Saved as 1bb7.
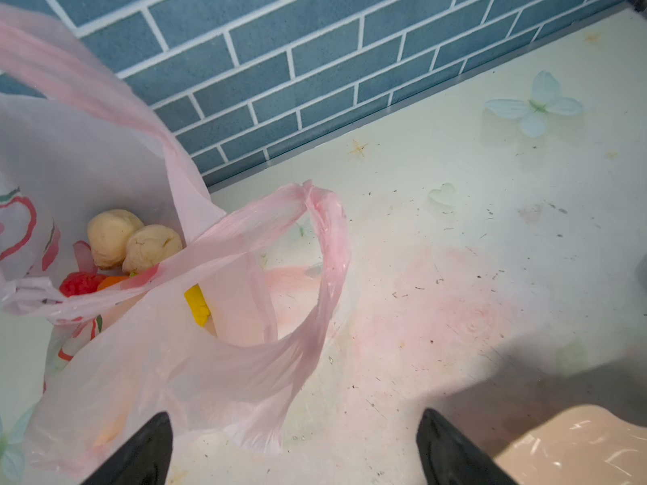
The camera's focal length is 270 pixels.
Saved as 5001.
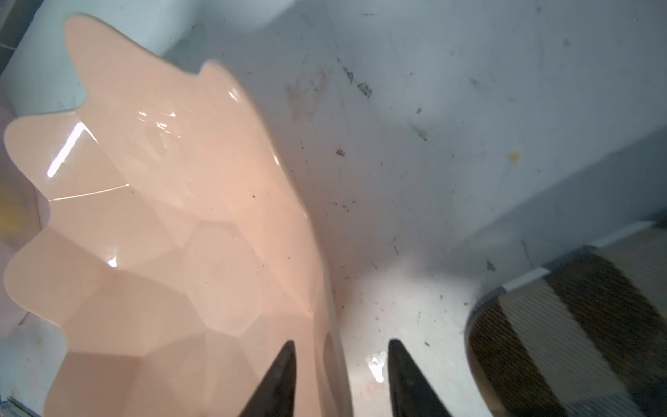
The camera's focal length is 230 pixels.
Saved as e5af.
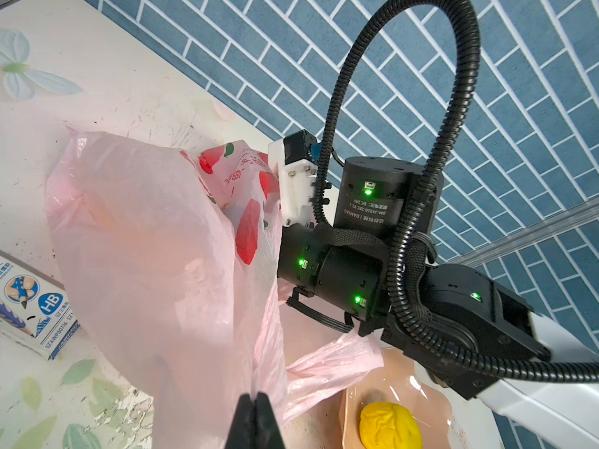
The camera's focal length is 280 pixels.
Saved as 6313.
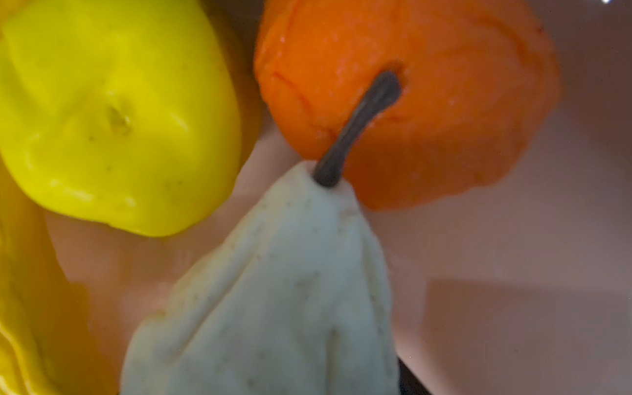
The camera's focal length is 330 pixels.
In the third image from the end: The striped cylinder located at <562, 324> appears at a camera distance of 7.5 centimetres.
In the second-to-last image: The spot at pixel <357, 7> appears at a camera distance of 49.2 centimetres.
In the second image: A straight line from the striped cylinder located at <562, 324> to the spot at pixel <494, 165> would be 6.2 centimetres long.
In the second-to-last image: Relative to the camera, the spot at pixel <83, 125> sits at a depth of 32.1 centimetres.
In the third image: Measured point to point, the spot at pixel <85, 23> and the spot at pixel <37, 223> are 36.1 centimetres apart.
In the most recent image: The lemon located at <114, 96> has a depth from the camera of 6.5 centimetres.
